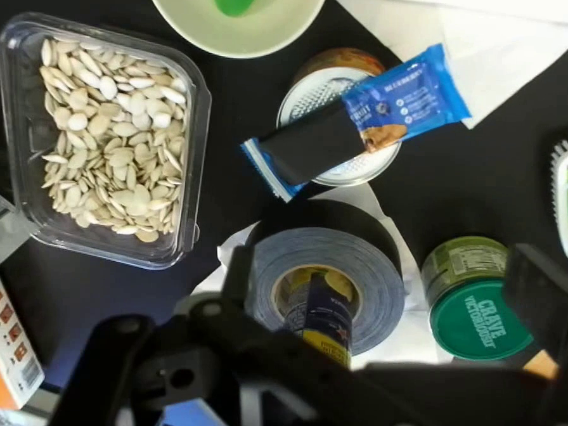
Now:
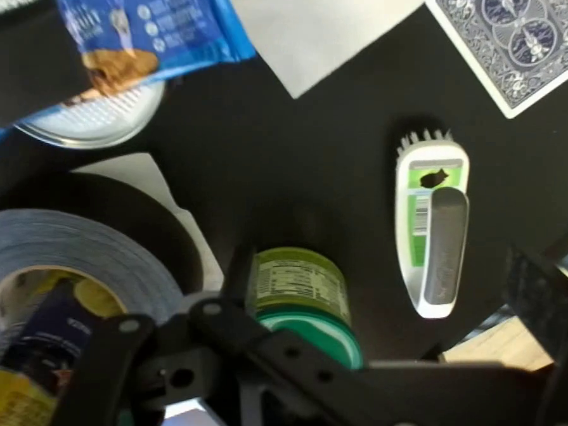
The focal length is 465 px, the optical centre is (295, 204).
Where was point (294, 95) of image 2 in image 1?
[469, 127]
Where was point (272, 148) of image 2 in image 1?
[453, 165]
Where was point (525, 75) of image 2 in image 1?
out of view
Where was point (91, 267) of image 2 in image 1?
[338, 263]
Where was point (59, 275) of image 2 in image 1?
[311, 271]
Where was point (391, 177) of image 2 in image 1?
[546, 175]
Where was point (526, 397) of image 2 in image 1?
on the gripper
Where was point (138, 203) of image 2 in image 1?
[358, 216]
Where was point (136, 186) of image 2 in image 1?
[354, 205]
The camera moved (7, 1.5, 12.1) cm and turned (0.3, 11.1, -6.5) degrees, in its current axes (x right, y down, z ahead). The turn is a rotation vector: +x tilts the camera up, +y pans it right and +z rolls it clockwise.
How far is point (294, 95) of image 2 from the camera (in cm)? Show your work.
In image 1: (469, 127)
Lens distortion: small
With the camera's turn undone = (469, 127) rotated by (-0.3, -11.1, 6.5) degrees = (379, 148)
Parallax in x = 379 - 294 = 85 px
Pixels from centre = 379 - 295 = 84 px
Depth = (focal length * move right - pixels from centre * move ahead) / parallax = (465 * 7 - 84 * 12.1) / 85 = (3255 - 1016.4) / 85 = 2238.6 / 85 = 26.3 cm
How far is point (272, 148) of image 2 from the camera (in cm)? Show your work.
In image 1: (453, 165)
Lens distortion: small
With the camera's turn undone = (453, 165) rotated by (-0.3, -11.1, 6.5) degrees = (361, 182)
Parallax in x = 361 - 272 = 89 px
Pixels from centre = 361 - 295 = 66 px
Depth = (focal length * move right - pixels from centre * move ahead) / parallax = (465 * 7 - 66 * 12.1) / 89 = (3255 - 798.6) / 89 = 2456.4 / 89 = 27.6 cm
